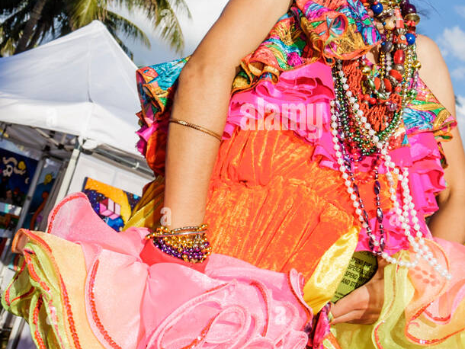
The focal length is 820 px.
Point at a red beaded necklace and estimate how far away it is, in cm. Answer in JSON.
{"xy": [392, 58], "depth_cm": 132.7}
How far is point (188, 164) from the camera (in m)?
1.083
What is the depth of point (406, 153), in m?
1.335
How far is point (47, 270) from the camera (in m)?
0.960
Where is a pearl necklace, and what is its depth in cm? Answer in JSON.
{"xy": [392, 174], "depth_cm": 130.7}
